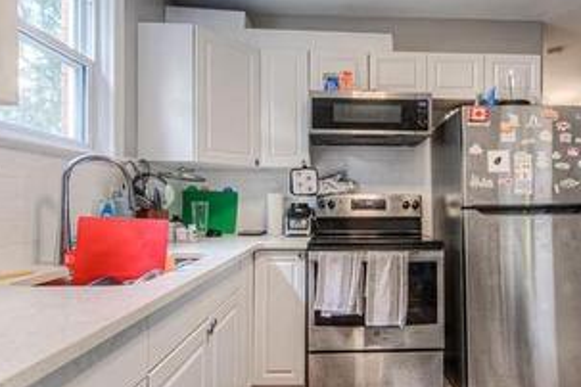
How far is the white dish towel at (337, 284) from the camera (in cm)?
209.2
